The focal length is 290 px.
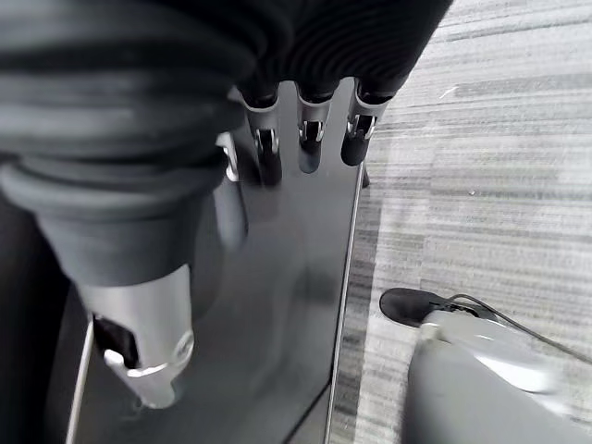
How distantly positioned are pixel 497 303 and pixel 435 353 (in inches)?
15.51

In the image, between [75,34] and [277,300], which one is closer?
[75,34]

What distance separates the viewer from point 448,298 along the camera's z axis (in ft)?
1.812

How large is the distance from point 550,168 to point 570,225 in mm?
105

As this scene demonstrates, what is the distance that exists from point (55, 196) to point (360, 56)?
0.078 metres

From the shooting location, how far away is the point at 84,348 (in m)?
0.099

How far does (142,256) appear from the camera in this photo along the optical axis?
6.1 cm

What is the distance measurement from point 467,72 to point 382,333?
0.560m

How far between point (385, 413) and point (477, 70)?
707mm

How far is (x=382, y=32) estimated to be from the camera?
70 millimetres

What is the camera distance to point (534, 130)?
1.764 ft

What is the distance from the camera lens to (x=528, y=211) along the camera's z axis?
522 mm

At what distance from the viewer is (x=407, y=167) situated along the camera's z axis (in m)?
0.622

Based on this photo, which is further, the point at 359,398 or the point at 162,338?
the point at 359,398

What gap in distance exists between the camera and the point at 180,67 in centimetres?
4.8

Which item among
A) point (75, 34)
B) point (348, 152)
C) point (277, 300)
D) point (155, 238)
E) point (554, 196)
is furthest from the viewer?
point (554, 196)

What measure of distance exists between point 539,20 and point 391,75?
759mm

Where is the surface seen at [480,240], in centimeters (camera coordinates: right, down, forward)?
(36.9, 0.9, 54.5)

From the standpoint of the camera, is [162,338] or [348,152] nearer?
[162,338]

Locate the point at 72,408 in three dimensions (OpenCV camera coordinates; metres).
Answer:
(-0.072, 0.059, 0.100)

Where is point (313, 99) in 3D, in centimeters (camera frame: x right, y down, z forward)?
(1.5, -6.4, 13.9)

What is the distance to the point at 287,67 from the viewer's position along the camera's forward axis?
80 millimetres

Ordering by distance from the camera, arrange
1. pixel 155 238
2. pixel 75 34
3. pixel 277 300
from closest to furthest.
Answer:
pixel 75 34 < pixel 155 238 < pixel 277 300
